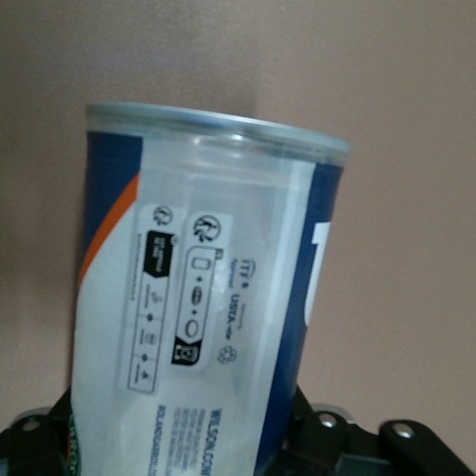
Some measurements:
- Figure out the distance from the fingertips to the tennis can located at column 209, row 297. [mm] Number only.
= 86
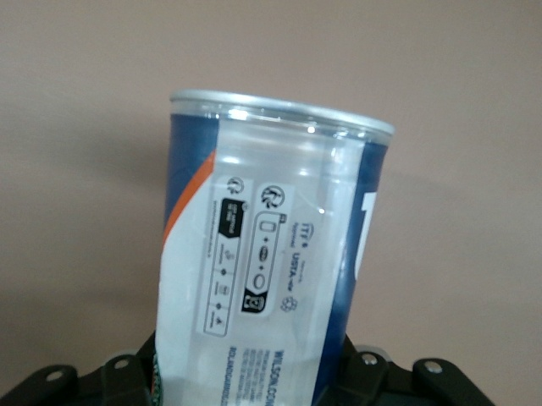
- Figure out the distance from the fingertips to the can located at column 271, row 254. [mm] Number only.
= 85
